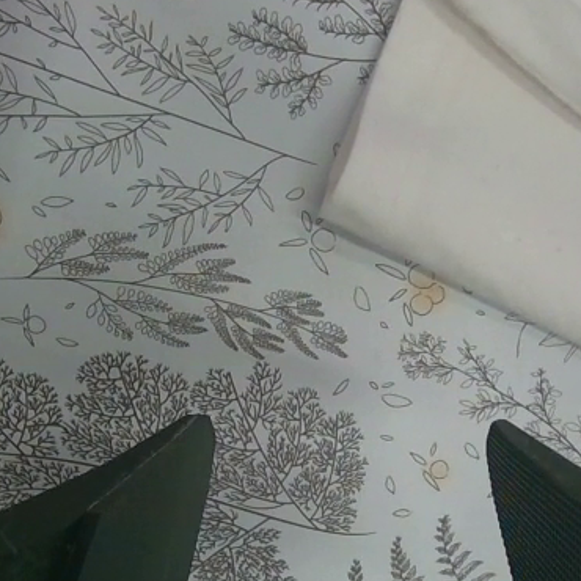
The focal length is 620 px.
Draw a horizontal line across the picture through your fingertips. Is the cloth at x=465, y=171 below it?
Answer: no
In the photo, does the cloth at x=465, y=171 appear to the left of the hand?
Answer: no
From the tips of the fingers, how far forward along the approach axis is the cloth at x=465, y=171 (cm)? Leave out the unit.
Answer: 10.4
